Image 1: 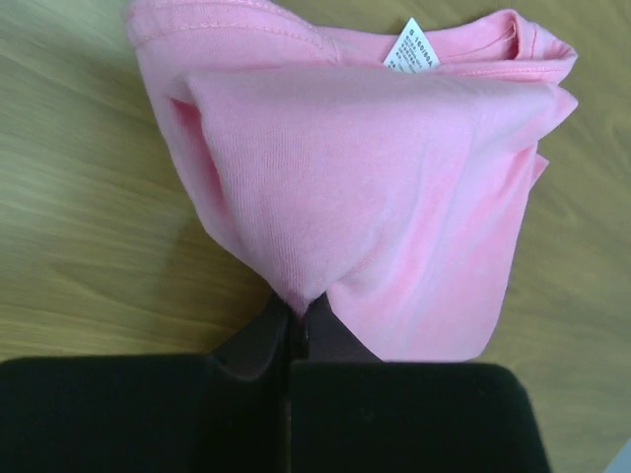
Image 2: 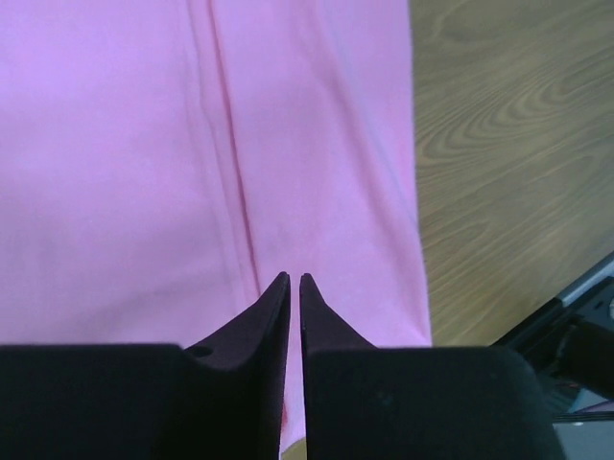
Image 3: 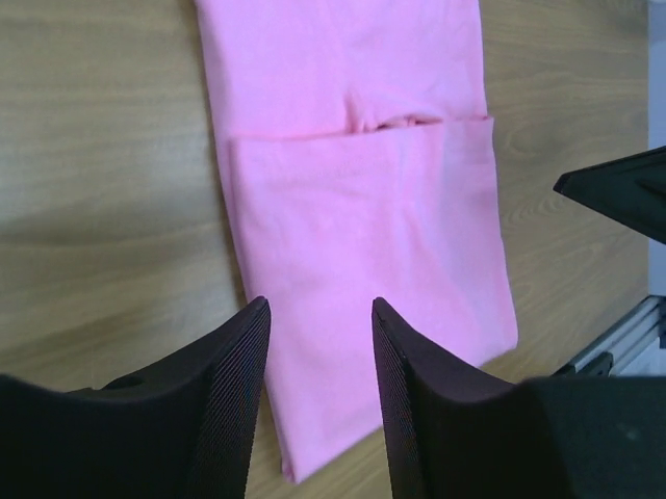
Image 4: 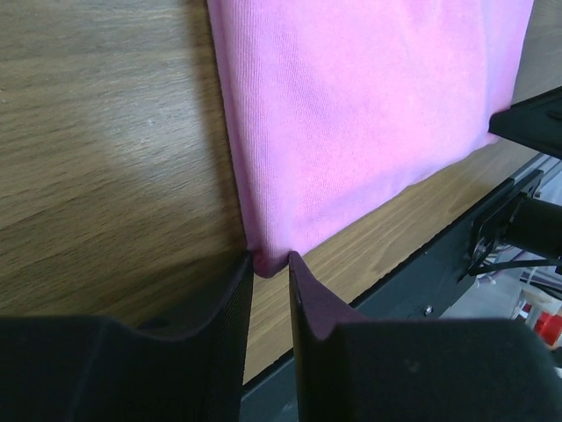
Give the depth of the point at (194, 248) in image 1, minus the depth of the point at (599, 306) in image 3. -31.9 cm
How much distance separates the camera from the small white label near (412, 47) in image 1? ~19.1 cm
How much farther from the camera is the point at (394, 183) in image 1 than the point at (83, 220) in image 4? 5.7 cm
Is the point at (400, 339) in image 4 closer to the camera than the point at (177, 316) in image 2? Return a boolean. true
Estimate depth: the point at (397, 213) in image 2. ~24.4 cm
